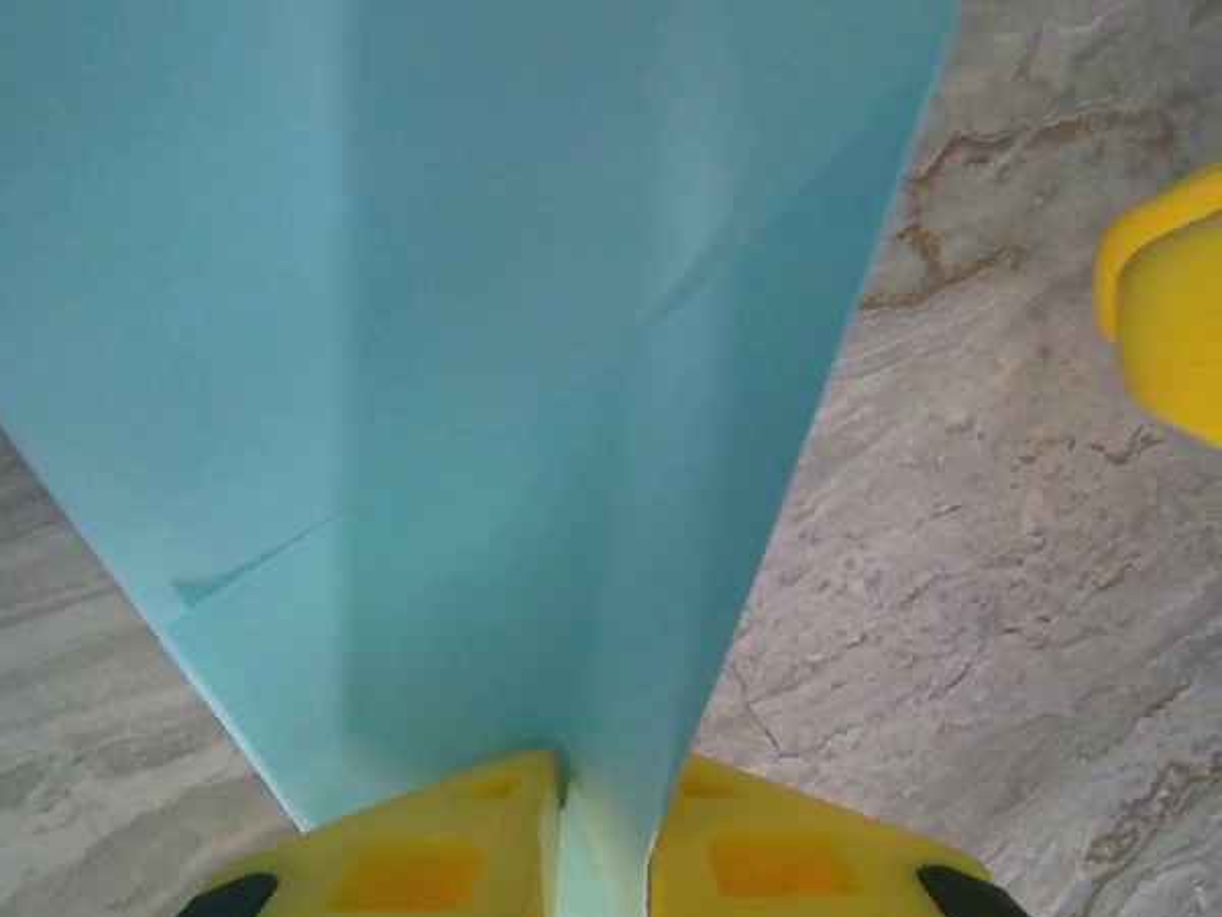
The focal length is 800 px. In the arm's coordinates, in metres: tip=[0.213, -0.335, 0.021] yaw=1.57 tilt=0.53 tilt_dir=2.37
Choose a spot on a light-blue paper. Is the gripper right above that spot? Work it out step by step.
Light-blue paper: at (404, 327)
Going straight down, the gripper lands at: (591, 791)
Offset right in the picture ≈ -0.020 m
Offset up in the picture ≈ 0.053 m
Picture right, in the arm's axes = (cos(yaw), sin(yaw)) = (cos(1.57), sin(1.57)) = (0.001, 1.000)
Picture up, in the arm's axes = (-sin(yaw), cos(yaw)) = (-1.000, 0.001)
Move = offset right * picture right + offset up * picture up = -0.020 * (0.001, 1.000) + 0.053 * (-1.000, 0.001) = (-0.053, -0.020) m
New position = tip + move = (0.213, -0.335) + (-0.053, -0.020) = (0.160, -0.355) m
Length of the move = sqrt((-0.053)^2 + (-0.020)^2) = 0.057 m
Lined up (within 0.02 m)? 0.057 >= 0.02, so no
